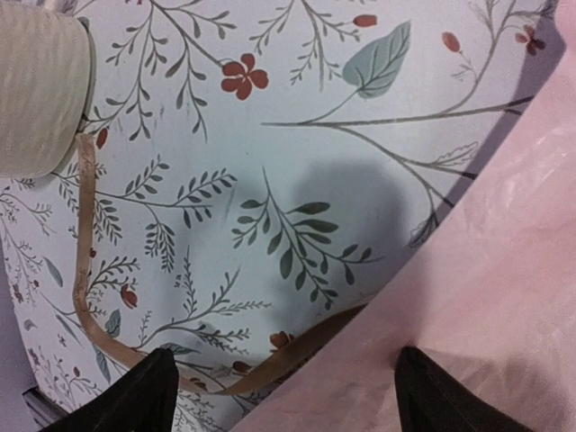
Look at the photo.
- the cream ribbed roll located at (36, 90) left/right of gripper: Left
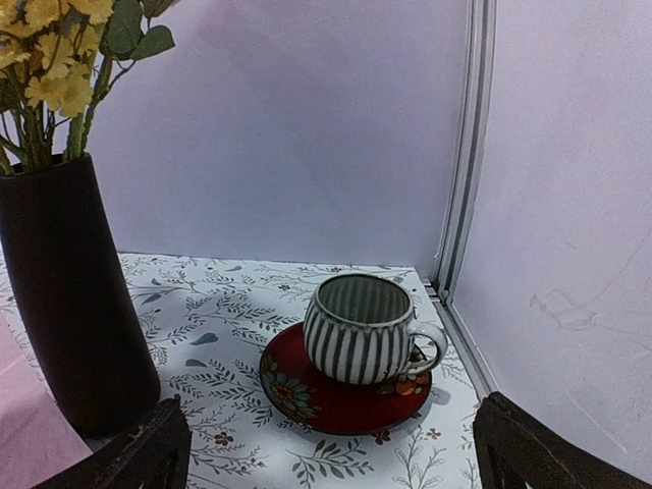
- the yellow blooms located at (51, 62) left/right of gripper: Left
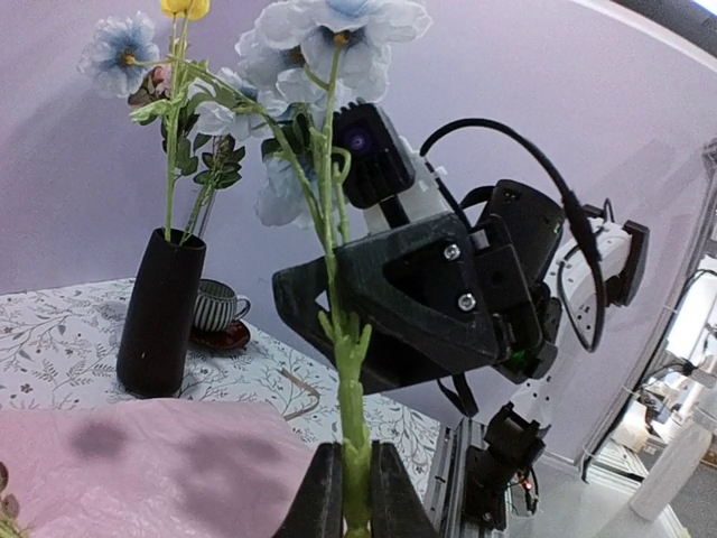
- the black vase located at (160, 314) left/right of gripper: Left
